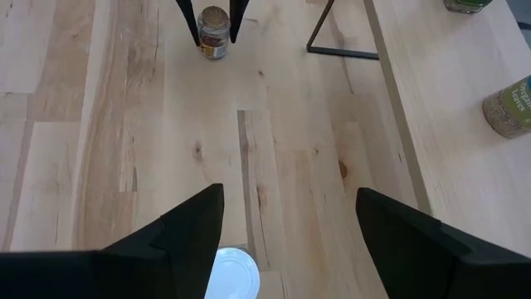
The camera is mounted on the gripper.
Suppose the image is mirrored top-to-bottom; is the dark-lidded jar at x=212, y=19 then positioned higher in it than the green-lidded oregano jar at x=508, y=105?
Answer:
No.
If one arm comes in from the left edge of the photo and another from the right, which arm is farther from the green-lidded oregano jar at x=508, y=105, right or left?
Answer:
Left.
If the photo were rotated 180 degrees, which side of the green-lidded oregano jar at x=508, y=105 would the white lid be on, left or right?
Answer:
Right.
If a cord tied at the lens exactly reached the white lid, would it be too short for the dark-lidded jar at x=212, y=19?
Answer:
Yes.
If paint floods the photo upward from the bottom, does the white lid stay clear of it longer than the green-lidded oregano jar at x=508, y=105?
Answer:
No.
